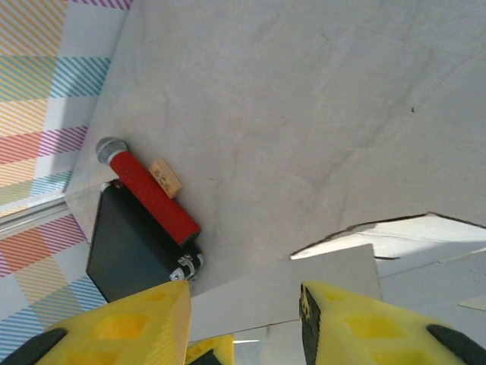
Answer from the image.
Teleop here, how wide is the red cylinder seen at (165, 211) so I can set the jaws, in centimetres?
3.7 cm.

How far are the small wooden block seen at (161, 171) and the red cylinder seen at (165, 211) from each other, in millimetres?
60 mm.

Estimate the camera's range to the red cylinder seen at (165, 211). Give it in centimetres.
45.0 cm.

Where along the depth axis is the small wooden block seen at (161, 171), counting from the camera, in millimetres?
455 mm.

